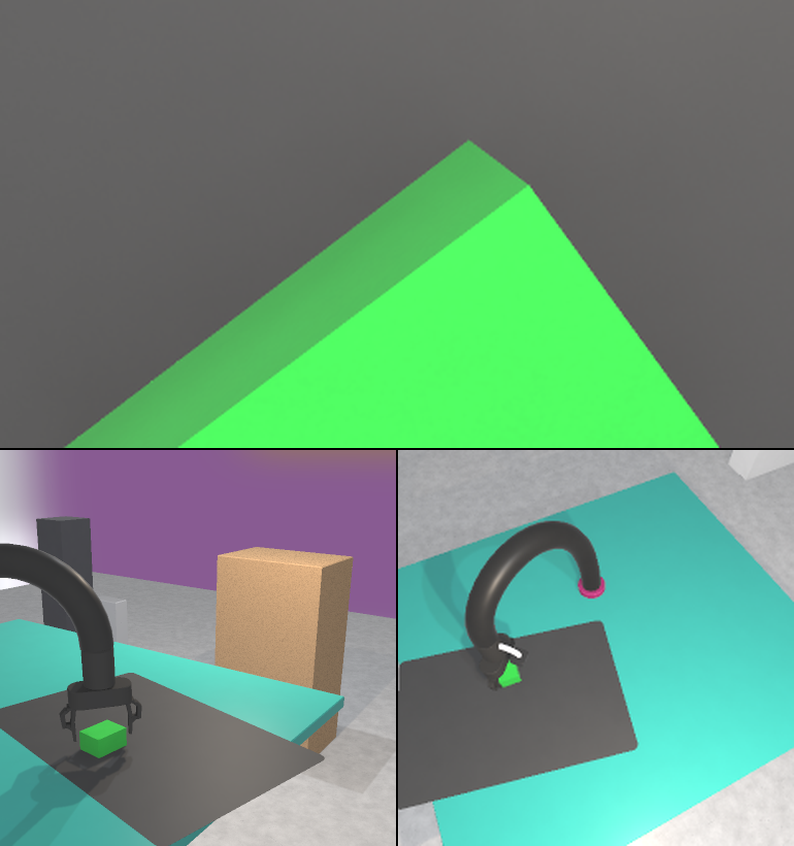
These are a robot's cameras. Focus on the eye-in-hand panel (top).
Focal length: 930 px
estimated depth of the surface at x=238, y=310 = 12.6 cm
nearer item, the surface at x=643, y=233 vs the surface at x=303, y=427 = the surface at x=303, y=427
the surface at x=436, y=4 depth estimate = 12.0 cm
